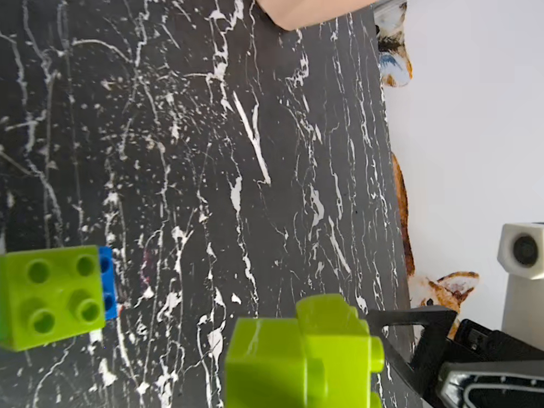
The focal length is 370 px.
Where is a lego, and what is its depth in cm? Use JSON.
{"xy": [45, 282], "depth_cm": 12.9}
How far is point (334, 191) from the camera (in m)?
0.43
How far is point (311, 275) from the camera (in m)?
0.37
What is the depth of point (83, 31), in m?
0.21
